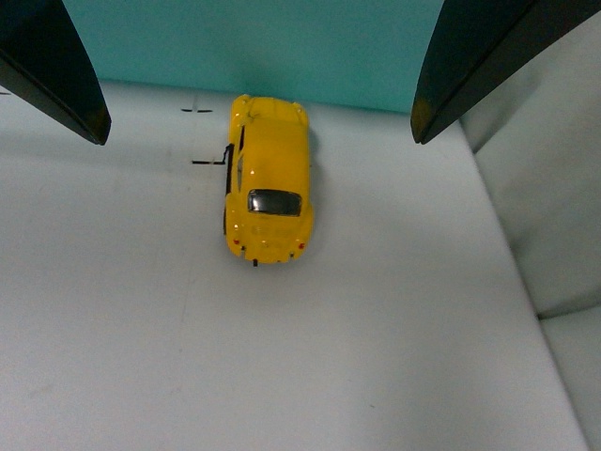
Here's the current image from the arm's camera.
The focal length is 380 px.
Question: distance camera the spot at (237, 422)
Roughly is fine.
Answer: 16 centimetres

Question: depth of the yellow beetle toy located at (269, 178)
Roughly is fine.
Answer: 18 centimetres

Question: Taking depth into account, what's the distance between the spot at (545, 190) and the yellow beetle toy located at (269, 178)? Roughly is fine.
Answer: 17 centimetres

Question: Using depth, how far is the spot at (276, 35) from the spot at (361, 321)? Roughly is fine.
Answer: 17 centimetres

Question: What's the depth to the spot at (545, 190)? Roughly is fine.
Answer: 22 centimetres

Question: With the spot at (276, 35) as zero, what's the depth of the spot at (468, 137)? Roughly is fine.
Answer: 8 centimetres

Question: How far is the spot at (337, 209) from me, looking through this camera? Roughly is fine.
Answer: 23 centimetres

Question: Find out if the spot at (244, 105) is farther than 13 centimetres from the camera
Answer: yes

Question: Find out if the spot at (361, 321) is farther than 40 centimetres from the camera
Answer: no

